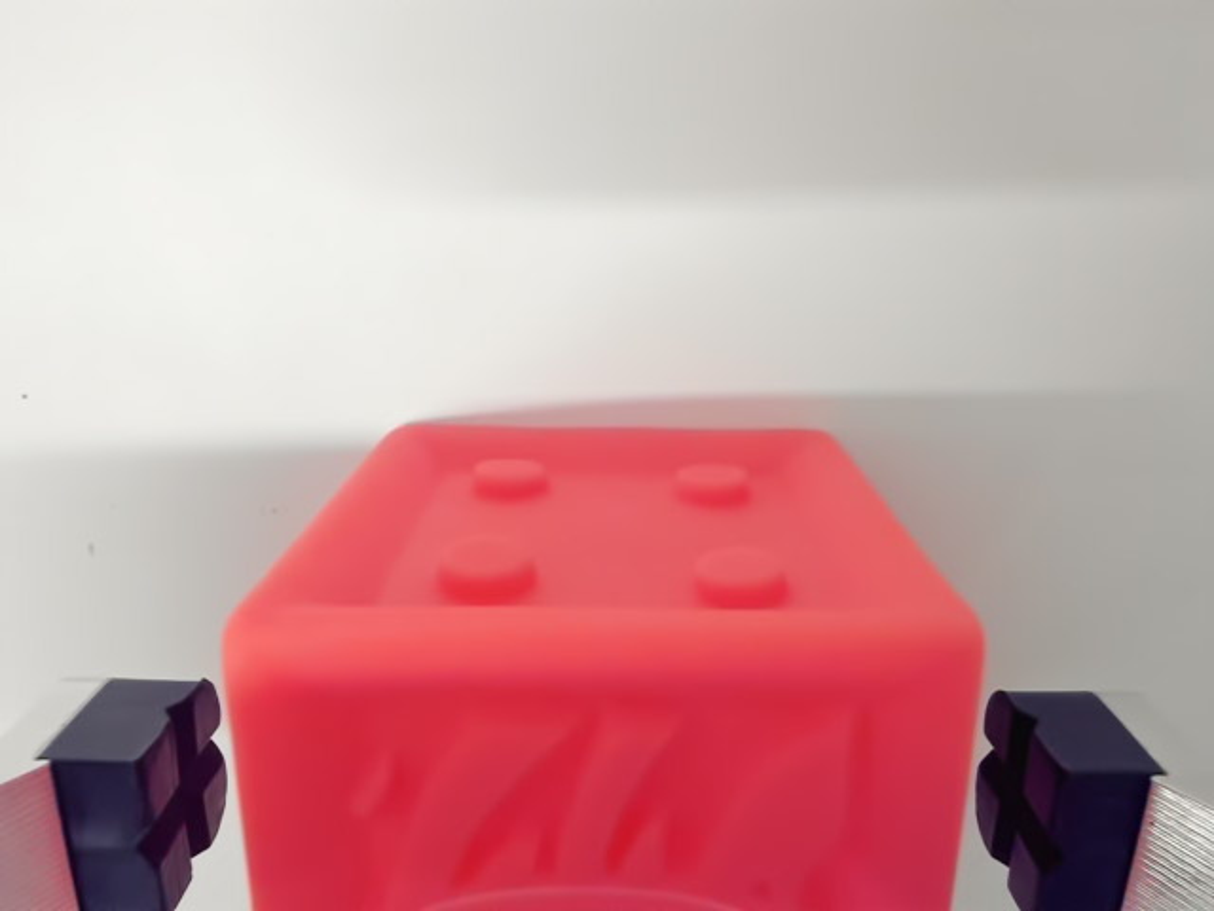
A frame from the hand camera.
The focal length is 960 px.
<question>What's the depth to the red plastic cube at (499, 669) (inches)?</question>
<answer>2.7 in</answer>
